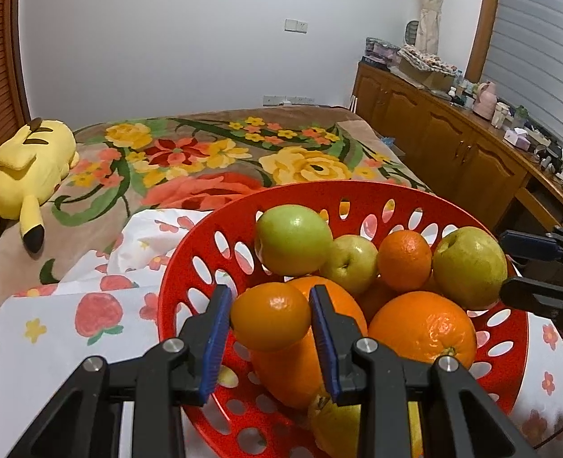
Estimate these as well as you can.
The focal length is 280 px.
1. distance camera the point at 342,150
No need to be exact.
I'd estimate 109 cm.
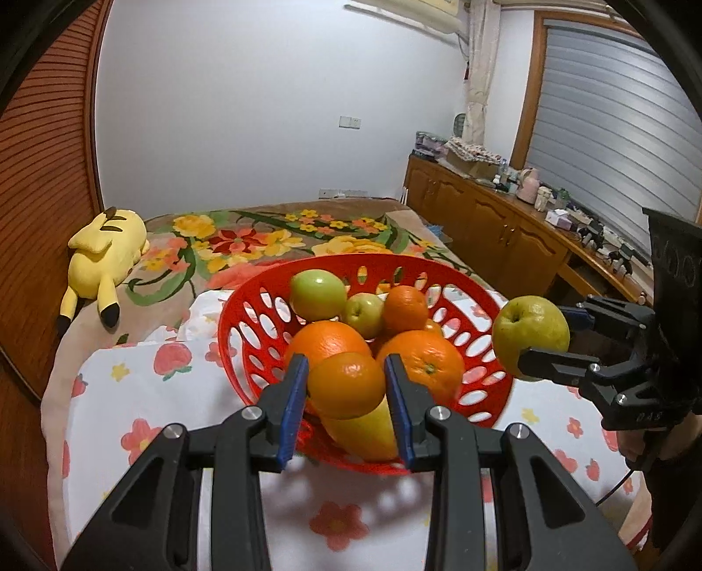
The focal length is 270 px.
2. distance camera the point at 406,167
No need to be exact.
I'd estimate 218 cm.
